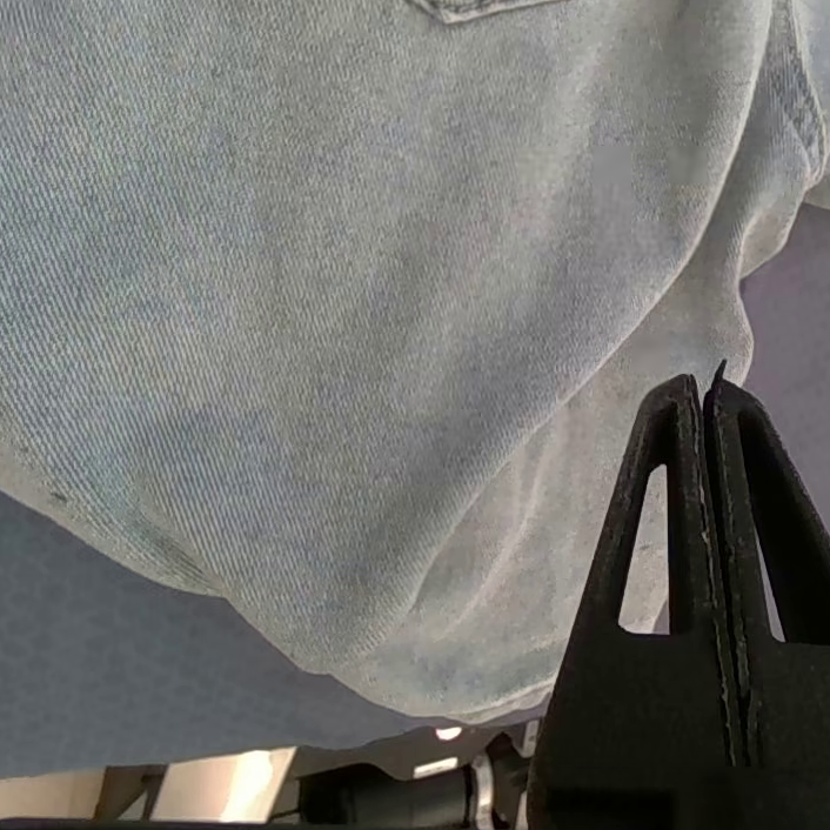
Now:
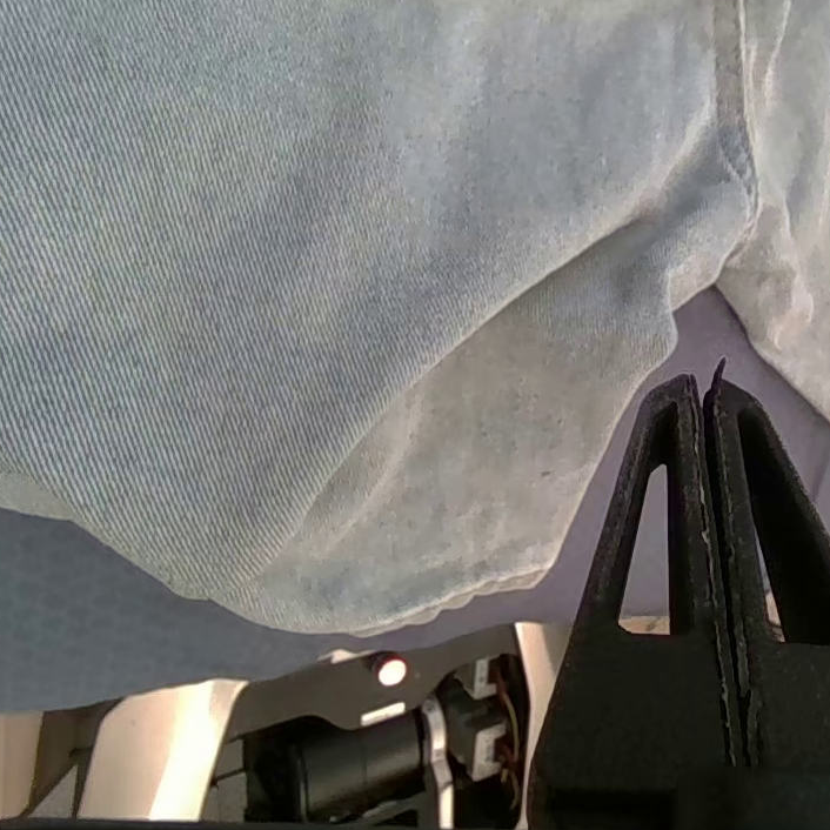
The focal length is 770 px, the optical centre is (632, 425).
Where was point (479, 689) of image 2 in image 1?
[527, 747]
